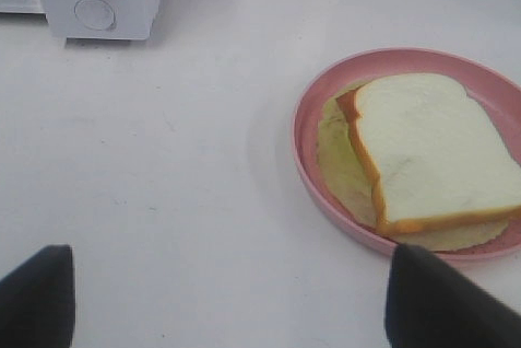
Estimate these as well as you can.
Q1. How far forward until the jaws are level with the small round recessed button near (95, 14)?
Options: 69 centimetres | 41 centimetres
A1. 41 centimetres

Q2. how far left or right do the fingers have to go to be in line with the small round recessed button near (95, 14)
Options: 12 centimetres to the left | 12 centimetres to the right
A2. 12 centimetres to the left

